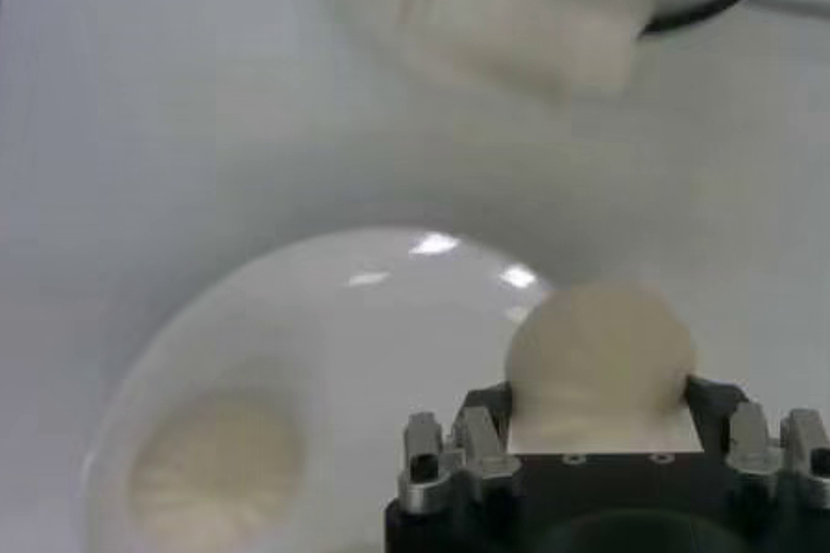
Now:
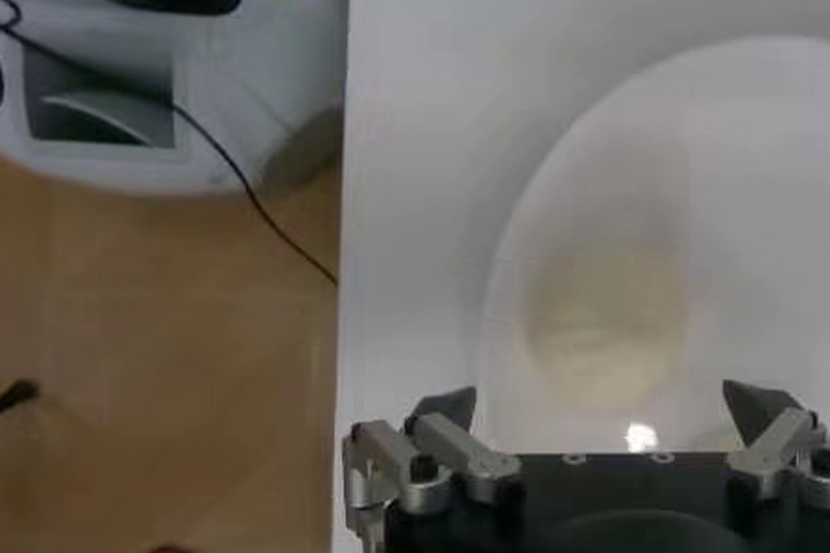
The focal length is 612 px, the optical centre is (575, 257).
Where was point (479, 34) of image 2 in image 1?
[123, 199]
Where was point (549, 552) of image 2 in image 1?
on the gripper
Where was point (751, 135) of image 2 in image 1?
[377, 298]
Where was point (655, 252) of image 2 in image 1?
[282, 398]
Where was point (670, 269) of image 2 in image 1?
[296, 412]
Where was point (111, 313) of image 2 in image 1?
out of view
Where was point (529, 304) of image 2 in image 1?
[143, 453]
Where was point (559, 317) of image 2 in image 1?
[175, 462]
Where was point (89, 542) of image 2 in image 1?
out of view
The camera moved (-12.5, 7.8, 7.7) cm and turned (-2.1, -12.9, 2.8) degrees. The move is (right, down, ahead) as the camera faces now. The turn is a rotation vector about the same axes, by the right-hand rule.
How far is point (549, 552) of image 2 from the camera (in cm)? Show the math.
Match in image 1: it moves with the camera, so can't triangulate
Estimated depth ≈ 12.8 cm
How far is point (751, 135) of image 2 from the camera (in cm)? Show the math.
Match in image 1: (377, 298)
Lens distortion: small
Corrected for the turn = (377, 298) rotated by (2.1, 12.9, -2.8) degrees = (523, 280)
Shift in x = 523 − 751 = -228 px
Pixels from centre = 523 − 575 = -52 px
Depth = (focal length × move right − pixels from centre × move ahead) / shift = (612 × (-12.5) − (-52) × 7.7) / (-228) = (-7650 − (-400.4)) / (-228) = -7249.6 / (-228) = 31.8 cm
